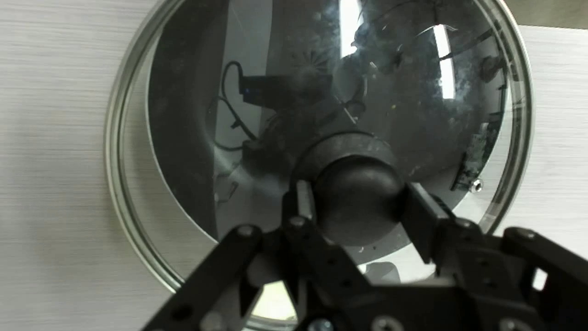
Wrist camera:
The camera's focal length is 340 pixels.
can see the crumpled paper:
false
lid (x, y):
(x=317, y=105)
